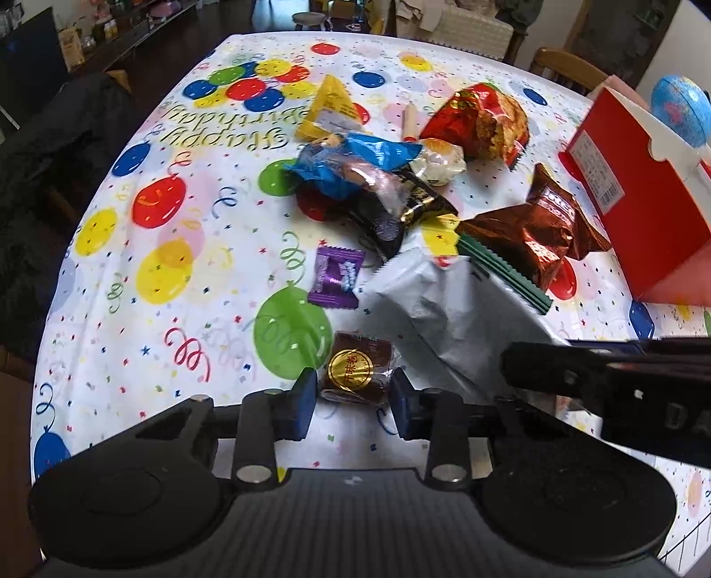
**Can you tell me whether the small brown candy near (356, 371) or the point at (243, 115) is closer to the camera?**
the small brown candy near (356, 371)

**Can you tell me whether the point at (452, 339) or the point at (553, 55) is closer to the camera?**
the point at (452, 339)

**Can you tell me whether the point at (212, 337) or the point at (278, 18) is closer to the camera?**
the point at (212, 337)

**Can you tell me whether the point at (287, 260) or the point at (592, 113) is closer to the camera?**
the point at (287, 260)

**What is the Euclidean distance between the point at (553, 55) and the small brown candy near (356, 371)?**
980 mm

